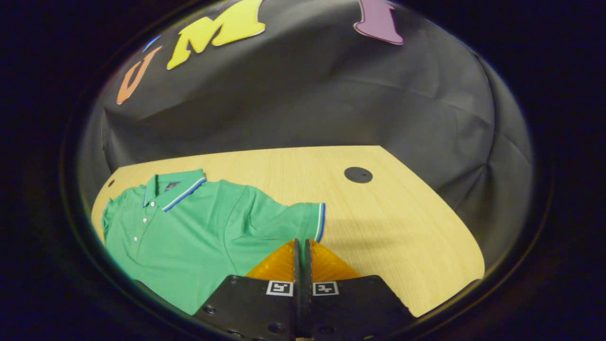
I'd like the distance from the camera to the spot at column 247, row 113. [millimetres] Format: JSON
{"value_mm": 336}
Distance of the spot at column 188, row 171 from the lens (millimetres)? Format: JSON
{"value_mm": 269}
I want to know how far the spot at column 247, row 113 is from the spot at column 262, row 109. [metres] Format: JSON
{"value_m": 0.040}
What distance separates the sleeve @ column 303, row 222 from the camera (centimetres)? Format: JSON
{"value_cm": 17.3}
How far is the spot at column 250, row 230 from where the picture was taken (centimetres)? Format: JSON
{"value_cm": 16.7}
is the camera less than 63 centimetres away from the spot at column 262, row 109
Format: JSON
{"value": true}
